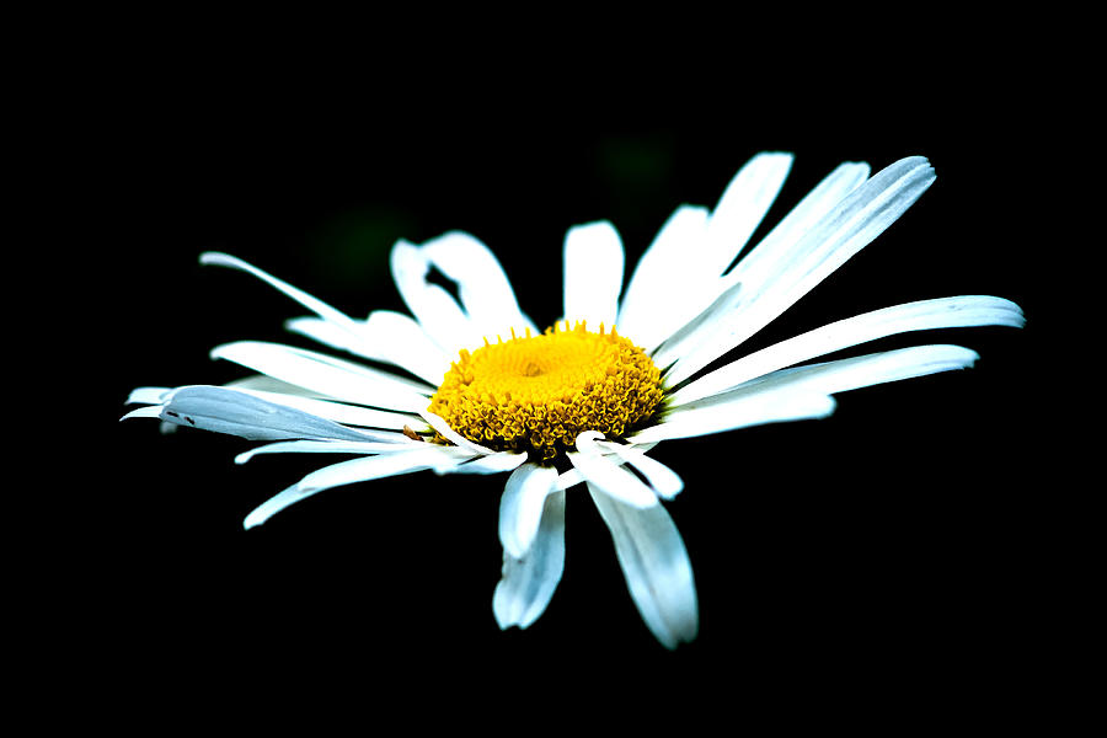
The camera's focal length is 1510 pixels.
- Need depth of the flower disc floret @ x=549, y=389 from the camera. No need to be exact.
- approx. 12 cm
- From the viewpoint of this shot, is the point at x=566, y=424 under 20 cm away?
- yes
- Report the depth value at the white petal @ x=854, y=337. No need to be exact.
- approx. 11 cm
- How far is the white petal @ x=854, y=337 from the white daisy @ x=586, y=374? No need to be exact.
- approx. 2 cm
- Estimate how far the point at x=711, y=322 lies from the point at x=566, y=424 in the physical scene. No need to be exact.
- approx. 2 cm
